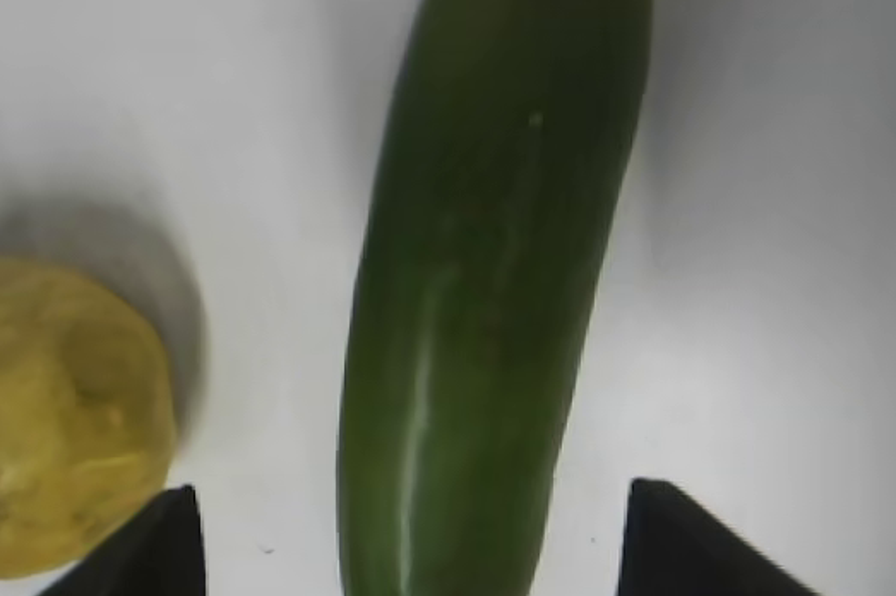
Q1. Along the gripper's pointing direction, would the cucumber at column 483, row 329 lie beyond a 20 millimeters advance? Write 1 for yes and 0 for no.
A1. 1

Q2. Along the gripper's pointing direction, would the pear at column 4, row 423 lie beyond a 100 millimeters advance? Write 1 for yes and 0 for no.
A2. 0

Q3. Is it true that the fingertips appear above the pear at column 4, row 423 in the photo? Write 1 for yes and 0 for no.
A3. 0

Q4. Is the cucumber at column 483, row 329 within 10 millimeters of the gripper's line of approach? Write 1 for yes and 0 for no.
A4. 0

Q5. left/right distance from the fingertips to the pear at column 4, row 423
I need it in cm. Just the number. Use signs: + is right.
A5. -8.0

